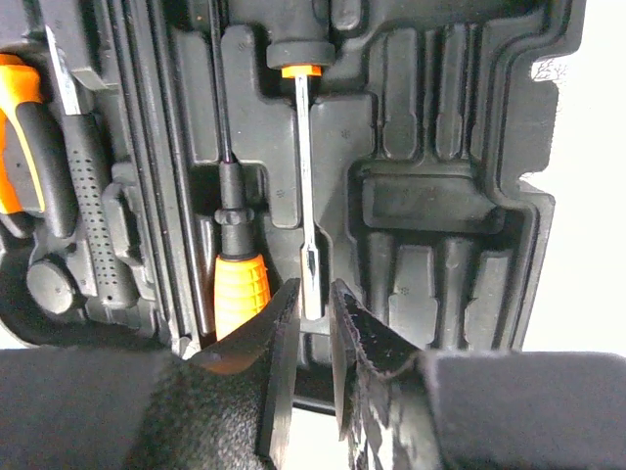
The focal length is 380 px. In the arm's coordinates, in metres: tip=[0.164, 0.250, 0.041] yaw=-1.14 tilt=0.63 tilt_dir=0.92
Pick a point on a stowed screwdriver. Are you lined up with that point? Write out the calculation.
Stowed screwdriver: at (305, 176)
Where the gripper would land if it went straight down: (326, 272)
Offset right in the image ~ -0.008 m
Offset up in the image ~ 0.040 m
Image right, in the arm's axes = (cos(yaw), sin(yaw)) = (cos(-1.14), sin(-1.14)) = (0.418, -0.909)
Image up, in the arm's axes = (-sin(yaw), cos(yaw)) = (0.909, 0.418)
Move = offset right * image right + offset up * image up = -0.008 * (0.418, -0.909) + 0.040 * (0.909, 0.418) = (0.033, 0.024) m
Target = tip + move = (0.164, 0.250) + (0.033, 0.024) = (0.197, 0.274) m
Length of the move = sqrt(0.033**2 + 0.024**2) = 0.041 m
Lined up (within 0.02 m)? 0.041 >= 0.02, so no
